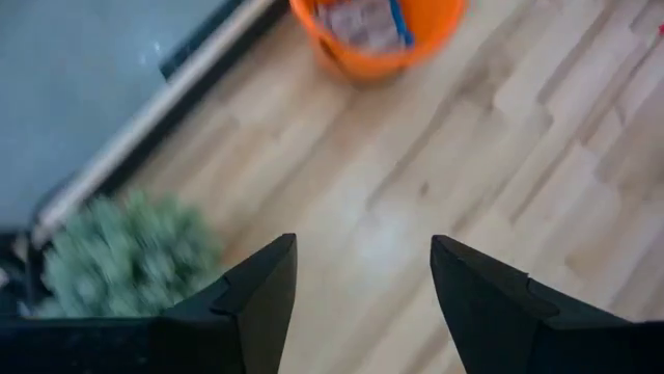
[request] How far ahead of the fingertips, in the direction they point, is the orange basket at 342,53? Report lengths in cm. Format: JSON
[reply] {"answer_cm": 21.6}
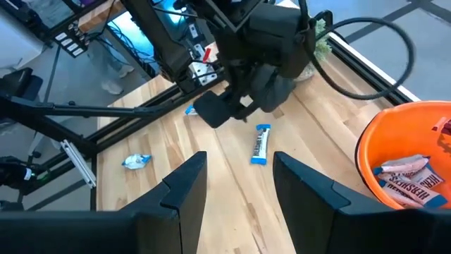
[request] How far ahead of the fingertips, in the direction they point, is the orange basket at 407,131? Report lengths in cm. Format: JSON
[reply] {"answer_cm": 22.0}
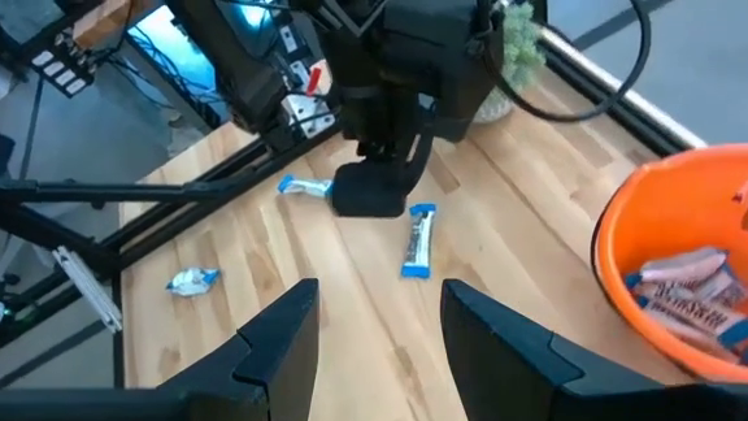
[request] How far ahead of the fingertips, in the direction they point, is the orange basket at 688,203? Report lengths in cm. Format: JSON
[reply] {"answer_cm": 23.0}
